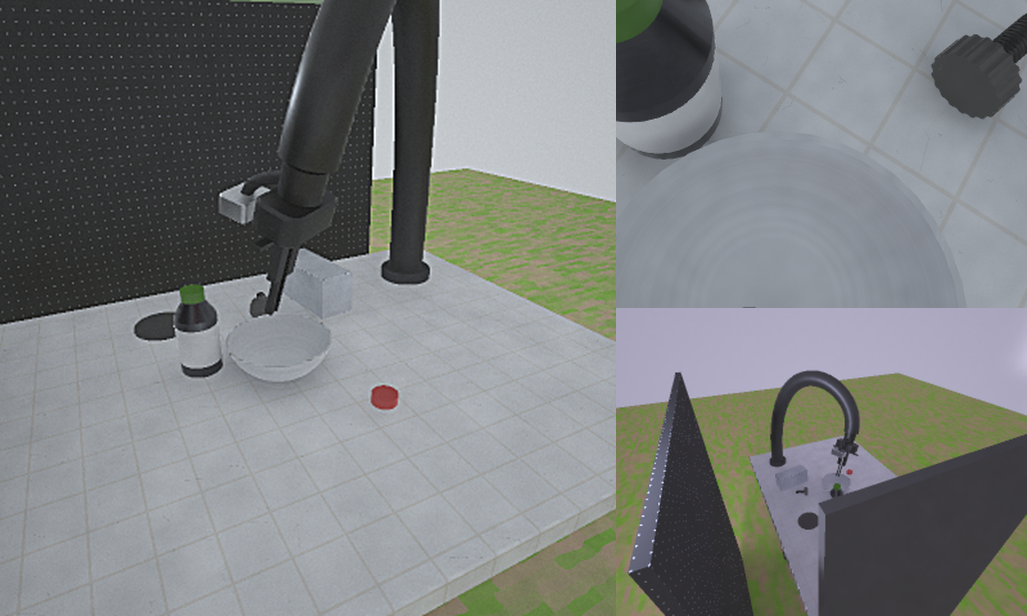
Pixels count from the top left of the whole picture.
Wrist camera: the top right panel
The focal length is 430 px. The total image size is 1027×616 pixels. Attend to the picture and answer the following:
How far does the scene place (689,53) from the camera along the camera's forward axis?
125 mm

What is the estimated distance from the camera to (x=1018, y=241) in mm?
224

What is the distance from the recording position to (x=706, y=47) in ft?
0.429

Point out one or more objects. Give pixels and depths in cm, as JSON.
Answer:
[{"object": "bowl", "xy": [771, 258], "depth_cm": 19.6}, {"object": "bolt", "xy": [986, 66], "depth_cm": 19.7}, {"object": "bottle", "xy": [624, 33], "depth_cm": 10.4}]

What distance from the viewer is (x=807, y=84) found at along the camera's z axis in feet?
0.720

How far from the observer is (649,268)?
0.558ft

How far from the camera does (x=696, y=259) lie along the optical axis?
187mm

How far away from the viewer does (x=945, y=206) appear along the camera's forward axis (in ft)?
0.723

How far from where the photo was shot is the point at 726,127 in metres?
0.208
